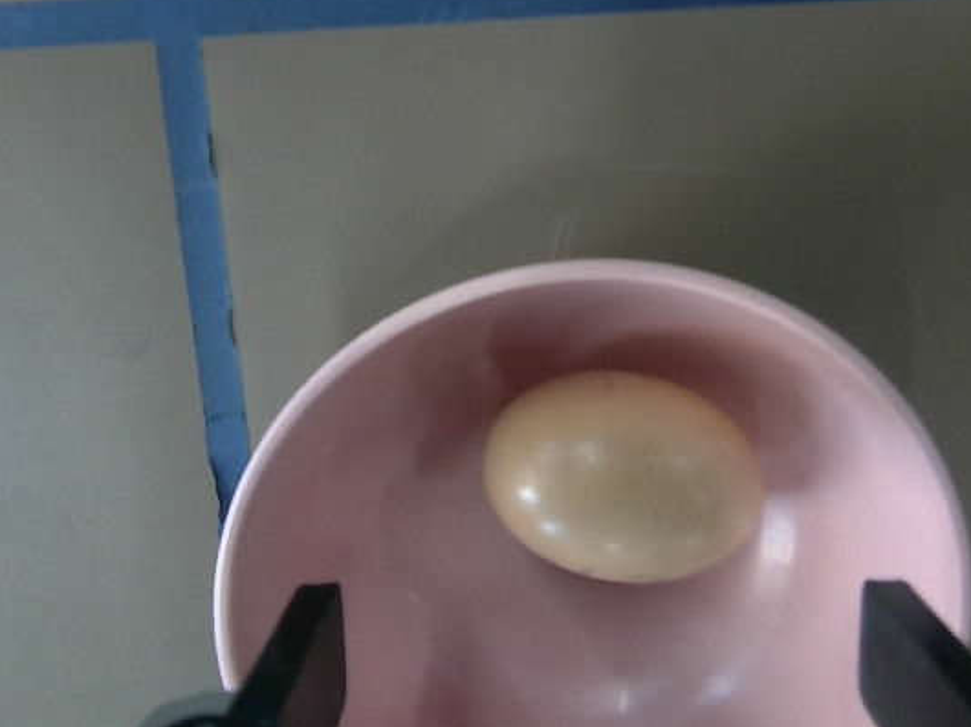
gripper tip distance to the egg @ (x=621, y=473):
1 inch
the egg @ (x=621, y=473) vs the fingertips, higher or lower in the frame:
higher
